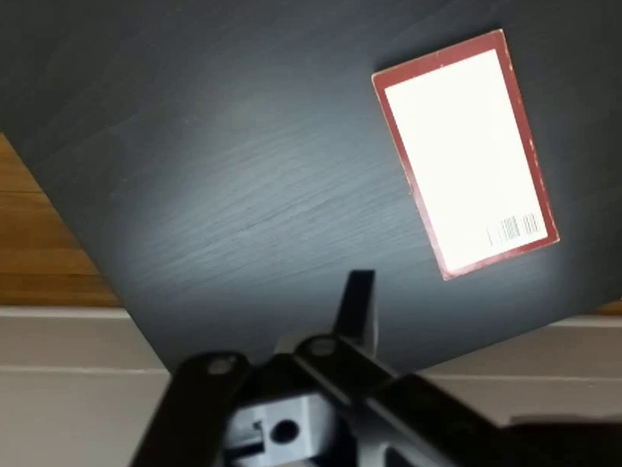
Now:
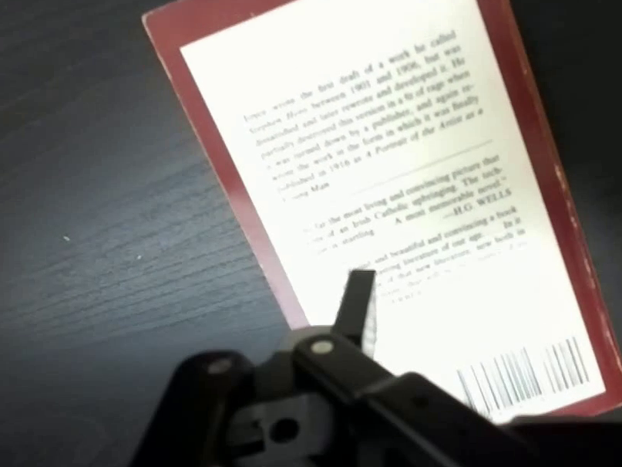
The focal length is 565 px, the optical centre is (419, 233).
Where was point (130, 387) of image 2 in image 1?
[296, 294]
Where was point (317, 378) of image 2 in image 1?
on the gripper
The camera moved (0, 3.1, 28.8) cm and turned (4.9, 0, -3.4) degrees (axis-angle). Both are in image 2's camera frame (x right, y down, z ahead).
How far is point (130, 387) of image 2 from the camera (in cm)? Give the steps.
Match in image 1: (296, 294)
Lens distortion: small
Without the rotation = (296, 294) rotated by (-4.9, 0, 3.4) degrees = (290, 336)
Shift in x = 290 - 130 = 160 px
Pixels from centre = 290 - 419 = -129 px
Depth = (focal length · move right - pixels from centre · move ahead) / shift = (565 · 0 - (-129) · 28.8) / 160 = (0 - (-3715.2)) / 160 = 3715.2 / 160 = 23.2 cm
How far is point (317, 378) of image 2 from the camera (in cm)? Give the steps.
Match in image 1: it moves with the camera, so can't triangulate
Estimated depth ≈ 10.6 cm
